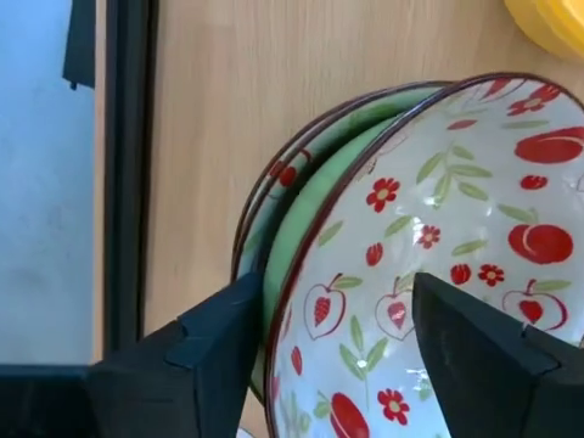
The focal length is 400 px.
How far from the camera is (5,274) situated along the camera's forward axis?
1175 millimetres

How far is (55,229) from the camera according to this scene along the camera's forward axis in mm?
1128

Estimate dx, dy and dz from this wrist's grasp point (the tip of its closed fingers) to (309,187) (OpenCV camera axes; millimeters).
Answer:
(-9, -28, -12)

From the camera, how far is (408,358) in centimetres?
14.4

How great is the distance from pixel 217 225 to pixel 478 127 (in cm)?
17.1

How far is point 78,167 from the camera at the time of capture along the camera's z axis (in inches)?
42.68

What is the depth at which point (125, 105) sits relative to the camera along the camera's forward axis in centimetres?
23.0

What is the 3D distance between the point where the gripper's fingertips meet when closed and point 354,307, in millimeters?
29

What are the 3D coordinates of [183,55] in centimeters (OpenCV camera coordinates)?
(-6.2, -9.4, 22.8)

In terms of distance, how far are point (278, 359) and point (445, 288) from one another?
0.04 meters

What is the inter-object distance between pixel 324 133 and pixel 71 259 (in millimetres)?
1230

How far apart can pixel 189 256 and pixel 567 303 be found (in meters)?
0.21

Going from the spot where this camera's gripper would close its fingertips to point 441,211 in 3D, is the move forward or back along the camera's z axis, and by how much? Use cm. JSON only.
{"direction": "forward", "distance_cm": 2.9}

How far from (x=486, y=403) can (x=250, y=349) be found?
0.05 meters

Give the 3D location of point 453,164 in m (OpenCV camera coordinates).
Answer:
(0.054, -0.018, 0.131)

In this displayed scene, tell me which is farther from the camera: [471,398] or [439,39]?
[439,39]

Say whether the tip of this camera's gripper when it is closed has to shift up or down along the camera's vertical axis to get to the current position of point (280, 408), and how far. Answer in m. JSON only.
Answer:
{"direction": "down", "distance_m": 0.027}

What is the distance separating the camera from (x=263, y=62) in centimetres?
22.2

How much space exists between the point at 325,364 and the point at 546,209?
0.09 meters

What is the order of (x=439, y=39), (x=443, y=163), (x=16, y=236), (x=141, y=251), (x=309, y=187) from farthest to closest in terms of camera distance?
(x=16, y=236), (x=141, y=251), (x=439, y=39), (x=443, y=163), (x=309, y=187)

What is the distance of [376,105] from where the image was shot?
10.5 centimetres

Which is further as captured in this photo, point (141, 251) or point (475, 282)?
point (141, 251)

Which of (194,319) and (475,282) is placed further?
(475,282)

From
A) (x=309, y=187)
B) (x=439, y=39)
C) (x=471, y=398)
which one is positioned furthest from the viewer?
(x=439, y=39)

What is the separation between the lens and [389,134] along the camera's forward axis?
92 mm

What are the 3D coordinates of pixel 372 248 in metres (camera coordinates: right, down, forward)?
(0.028, 0.010, 0.134)

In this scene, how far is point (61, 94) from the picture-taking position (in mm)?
1049
